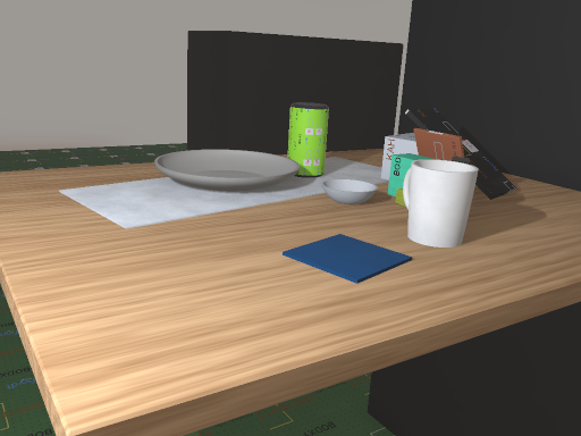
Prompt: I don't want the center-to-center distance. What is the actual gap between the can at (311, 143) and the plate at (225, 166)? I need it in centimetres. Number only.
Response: 0.6

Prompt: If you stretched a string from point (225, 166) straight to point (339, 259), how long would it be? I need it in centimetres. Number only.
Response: 45.0

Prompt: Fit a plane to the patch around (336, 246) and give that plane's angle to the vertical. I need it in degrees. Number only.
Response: 90

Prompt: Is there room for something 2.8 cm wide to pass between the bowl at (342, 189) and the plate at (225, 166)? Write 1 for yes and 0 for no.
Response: 1

